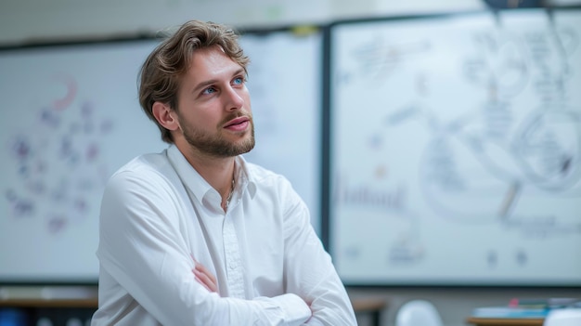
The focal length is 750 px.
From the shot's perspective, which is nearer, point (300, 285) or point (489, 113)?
point (300, 285)

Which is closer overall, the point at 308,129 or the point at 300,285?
the point at 300,285

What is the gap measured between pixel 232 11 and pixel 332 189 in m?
1.09

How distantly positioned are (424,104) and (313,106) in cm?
53

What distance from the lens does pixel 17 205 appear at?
399 cm

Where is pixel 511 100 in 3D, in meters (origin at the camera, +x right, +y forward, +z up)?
(0.99, 3.33, 0.28)

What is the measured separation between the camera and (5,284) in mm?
3928

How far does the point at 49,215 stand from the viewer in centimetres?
393

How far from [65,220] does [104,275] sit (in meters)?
2.37

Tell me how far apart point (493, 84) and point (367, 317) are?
1199mm

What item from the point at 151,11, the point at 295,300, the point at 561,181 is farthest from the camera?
the point at 151,11

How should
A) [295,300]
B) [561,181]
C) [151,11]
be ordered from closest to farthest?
1. [295,300]
2. [561,181]
3. [151,11]

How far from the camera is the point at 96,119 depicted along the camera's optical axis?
154 inches

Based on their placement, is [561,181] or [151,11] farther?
[151,11]

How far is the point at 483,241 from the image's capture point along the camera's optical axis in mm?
3303

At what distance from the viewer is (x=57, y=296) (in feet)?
12.2

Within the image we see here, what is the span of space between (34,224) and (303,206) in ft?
8.02

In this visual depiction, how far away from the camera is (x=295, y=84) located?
3.63m

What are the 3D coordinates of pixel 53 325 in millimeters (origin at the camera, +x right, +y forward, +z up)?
(-1210, 3816, -829)

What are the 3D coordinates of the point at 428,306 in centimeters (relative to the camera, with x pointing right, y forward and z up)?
(53, 288, -55)

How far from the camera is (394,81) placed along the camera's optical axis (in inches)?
138

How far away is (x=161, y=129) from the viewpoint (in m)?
1.90

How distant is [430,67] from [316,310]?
6.47 feet
